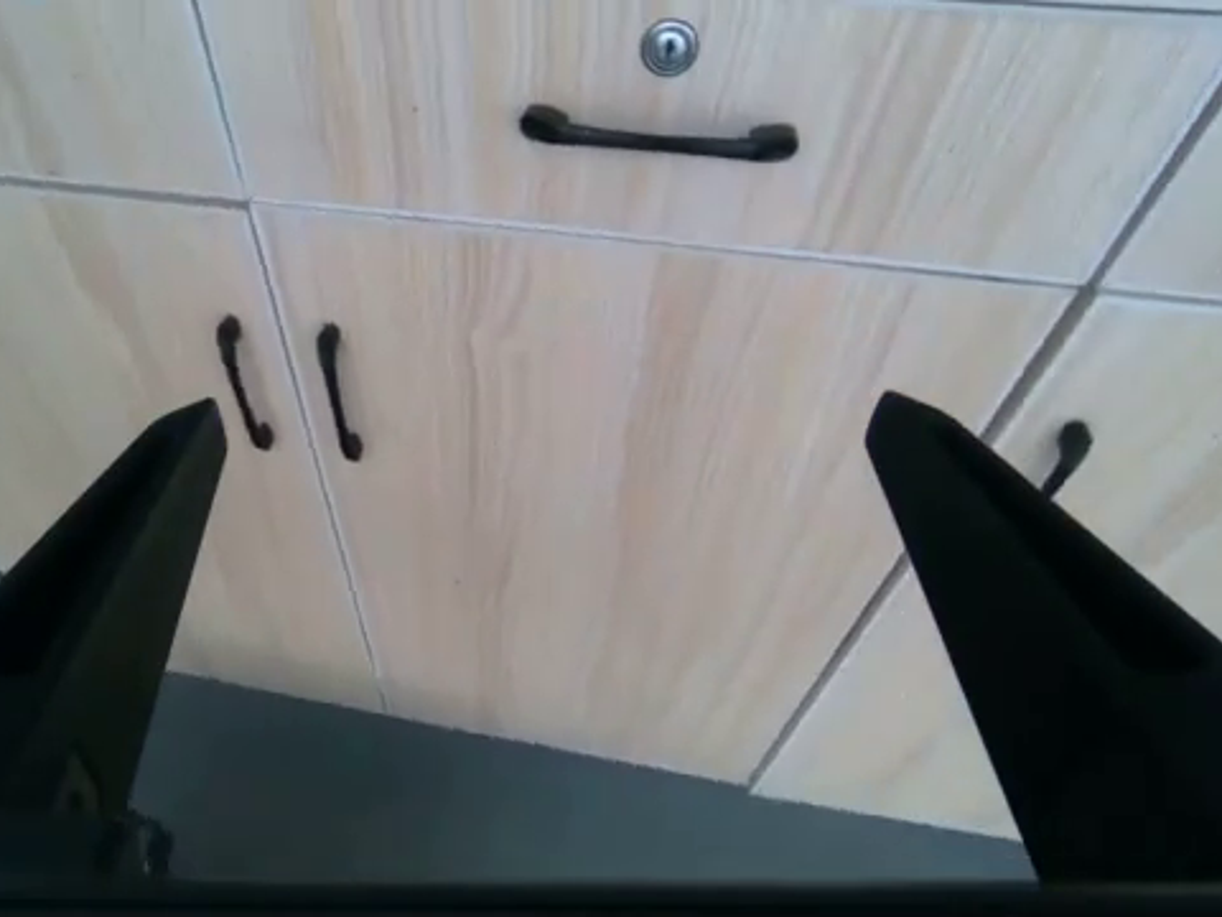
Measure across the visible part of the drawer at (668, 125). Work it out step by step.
True span ~ 44.3 cm
Endpoints: (227, 104), (1168, 149)
Apparent span = sqrt((1168 - 227)**2 + (149 - 104)**2) = 942 px
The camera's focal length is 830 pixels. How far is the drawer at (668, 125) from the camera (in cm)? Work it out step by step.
Distance from the camera = focal length * true span / apparent span = 830 * 44.3 / 942 = 39.0 cm
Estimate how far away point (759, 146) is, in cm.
37.9
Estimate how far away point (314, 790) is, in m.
1.031
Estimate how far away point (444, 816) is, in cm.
100.6
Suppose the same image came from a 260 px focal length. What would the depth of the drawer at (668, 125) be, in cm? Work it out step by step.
Distance from the camera = focal length * true span / apparent span = 260 * 44.3 / 942 = 12.2 cm
